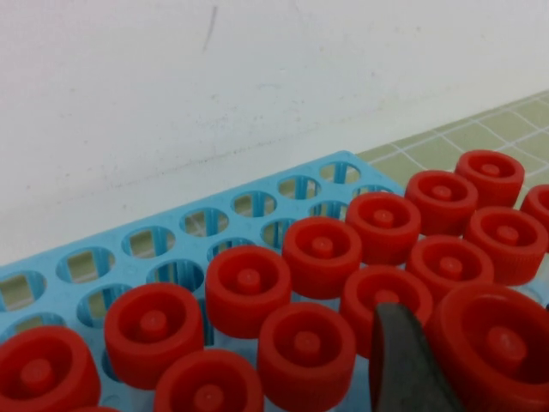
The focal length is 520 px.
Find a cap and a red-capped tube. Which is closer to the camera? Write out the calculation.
Cap: at (321, 248), depth ~ 18.1 cm
Red-capped tube: at (153, 324), depth ~ 15.3 cm
Depths: 15.3 < 18.1
Closer to the camera: red-capped tube
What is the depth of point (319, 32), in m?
0.341
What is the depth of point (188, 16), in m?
0.288
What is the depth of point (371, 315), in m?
0.154
